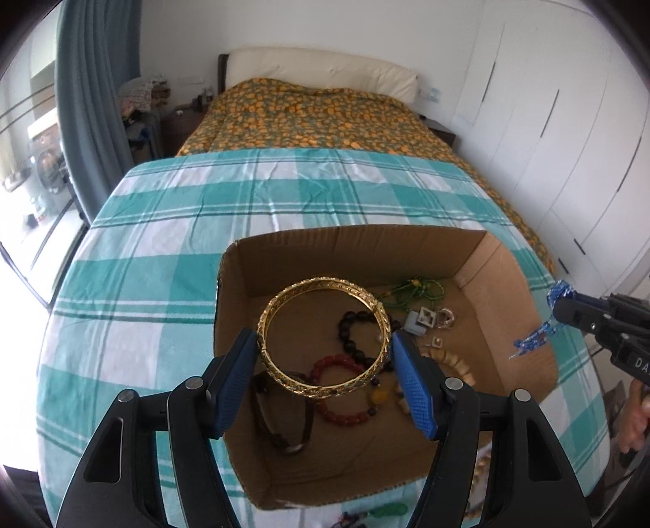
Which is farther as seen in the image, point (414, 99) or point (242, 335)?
point (414, 99)

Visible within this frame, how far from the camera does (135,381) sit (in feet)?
0.584

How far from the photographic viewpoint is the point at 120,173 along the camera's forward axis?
1149 millimetres

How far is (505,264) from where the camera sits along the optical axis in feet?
0.757

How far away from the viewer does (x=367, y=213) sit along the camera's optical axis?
383mm

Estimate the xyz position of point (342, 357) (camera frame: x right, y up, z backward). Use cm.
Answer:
(1.9, -8.2, -22.3)

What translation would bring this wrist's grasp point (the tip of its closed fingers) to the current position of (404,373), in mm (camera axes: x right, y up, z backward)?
(33, -7, 39)

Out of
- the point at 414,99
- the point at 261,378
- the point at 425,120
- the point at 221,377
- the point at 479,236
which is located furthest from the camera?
the point at 425,120

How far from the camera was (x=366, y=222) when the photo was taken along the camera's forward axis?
36.8 cm

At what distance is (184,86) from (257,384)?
95.00 inches

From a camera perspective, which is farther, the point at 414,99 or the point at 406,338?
the point at 414,99

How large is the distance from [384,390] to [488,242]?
20.4 centimetres

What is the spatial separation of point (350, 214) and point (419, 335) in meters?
0.209

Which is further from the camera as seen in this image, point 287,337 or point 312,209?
point 312,209

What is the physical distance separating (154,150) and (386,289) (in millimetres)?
2162

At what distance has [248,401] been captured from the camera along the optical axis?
0.172 metres

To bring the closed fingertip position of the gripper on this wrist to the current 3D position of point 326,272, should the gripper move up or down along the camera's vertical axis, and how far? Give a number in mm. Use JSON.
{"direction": "up", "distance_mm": 31}

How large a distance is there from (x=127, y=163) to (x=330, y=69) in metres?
1.669

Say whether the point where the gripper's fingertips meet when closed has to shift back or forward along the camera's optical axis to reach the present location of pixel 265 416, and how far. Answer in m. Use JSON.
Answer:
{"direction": "forward", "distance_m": 0.039}

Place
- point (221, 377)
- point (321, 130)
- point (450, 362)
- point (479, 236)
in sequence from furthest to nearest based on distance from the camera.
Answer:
point (321, 130), point (479, 236), point (450, 362), point (221, 377)

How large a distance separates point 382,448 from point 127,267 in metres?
0.359

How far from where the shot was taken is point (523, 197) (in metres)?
1.494

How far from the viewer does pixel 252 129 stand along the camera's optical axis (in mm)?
1280

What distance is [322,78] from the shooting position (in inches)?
61.87

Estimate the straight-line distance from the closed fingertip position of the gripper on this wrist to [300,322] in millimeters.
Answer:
118

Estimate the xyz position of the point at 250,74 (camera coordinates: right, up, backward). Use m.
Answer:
(-0.567, 1.513, -1.464)

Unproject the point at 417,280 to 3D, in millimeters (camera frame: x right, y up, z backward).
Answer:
(109, -13, -277)
